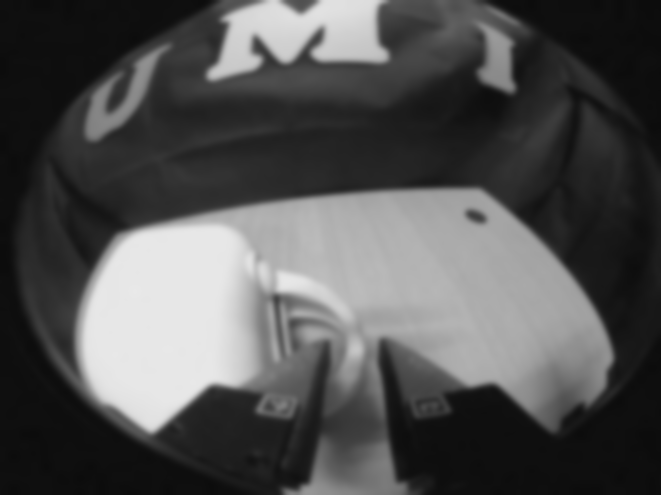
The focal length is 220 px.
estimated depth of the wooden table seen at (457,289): 28 cm
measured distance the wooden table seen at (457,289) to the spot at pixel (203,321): 32 cm
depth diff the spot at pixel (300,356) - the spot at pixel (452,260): -20 cm
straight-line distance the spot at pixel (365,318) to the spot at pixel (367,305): 2 cm
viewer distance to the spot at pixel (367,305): 28 cm
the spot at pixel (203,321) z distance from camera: 11 cm
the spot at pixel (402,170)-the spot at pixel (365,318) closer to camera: the spot at pixel (365,318)
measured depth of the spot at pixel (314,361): 11 cm
